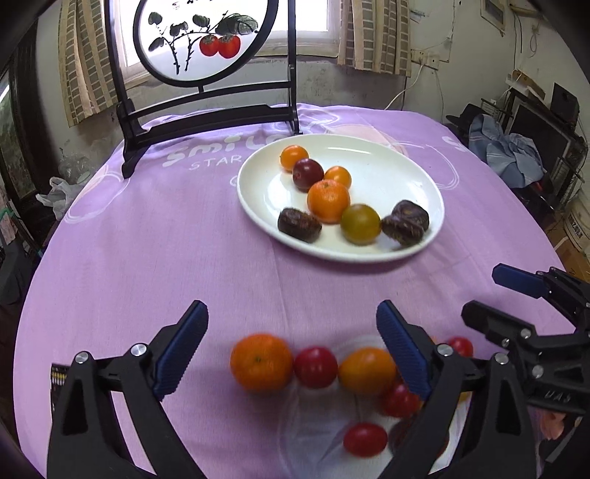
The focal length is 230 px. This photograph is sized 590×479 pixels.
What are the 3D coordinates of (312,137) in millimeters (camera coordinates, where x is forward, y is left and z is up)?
(333, -33, 168)

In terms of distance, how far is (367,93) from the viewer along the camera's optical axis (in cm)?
88.1

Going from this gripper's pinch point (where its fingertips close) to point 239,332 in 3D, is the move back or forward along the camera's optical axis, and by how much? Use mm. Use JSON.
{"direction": "forward", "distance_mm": 40}

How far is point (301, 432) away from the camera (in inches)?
4.69

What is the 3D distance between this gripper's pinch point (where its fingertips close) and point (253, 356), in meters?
0.045

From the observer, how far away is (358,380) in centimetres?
12.3

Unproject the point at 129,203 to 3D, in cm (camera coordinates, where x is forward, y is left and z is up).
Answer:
(27.4, 24.2, 5.8)

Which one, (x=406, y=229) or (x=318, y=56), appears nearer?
(x=406, y=229)

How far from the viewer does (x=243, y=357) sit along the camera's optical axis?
0.131 m

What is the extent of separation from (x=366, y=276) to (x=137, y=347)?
0.190 metres

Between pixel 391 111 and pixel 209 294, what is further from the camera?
pixel 391 111

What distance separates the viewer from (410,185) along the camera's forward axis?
0.923 ft

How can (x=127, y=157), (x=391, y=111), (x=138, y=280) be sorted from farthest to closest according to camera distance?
1. (x=391, y=111)
2. (x=127, y=157)
3. (x=138, y=280)

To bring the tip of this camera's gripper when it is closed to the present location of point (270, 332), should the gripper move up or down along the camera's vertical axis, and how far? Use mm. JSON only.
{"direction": "down", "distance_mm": 37}

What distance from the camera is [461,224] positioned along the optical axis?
24.6 centimetres

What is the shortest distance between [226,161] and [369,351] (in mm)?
316

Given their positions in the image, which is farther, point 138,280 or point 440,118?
point 440,118

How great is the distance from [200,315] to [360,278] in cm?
14.8

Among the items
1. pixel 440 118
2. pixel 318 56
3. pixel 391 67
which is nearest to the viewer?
pixel 391 67

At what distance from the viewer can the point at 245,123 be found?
0.389 metres

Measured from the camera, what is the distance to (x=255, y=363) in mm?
129

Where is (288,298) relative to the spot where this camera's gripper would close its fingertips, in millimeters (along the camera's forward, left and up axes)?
(61, 3, -13)

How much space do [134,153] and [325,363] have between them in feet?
1.616

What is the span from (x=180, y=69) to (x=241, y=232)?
0.349 meters

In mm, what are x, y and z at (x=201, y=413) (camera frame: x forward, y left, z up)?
(125, 68, -128)

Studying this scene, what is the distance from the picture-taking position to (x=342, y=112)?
1.506 feet

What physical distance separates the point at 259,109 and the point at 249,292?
35.0 centimetres
